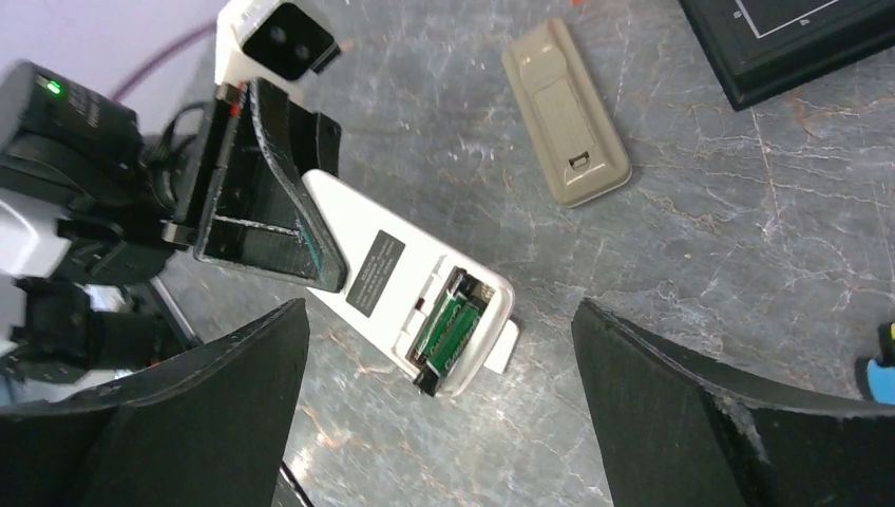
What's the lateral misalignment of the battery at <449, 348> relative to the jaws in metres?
right by 0.003 m
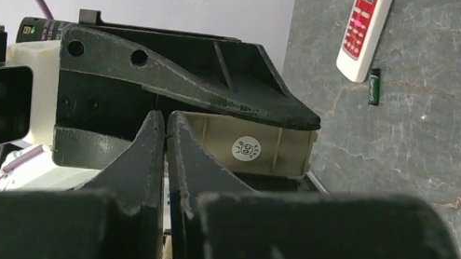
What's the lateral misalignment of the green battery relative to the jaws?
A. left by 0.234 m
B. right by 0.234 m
B
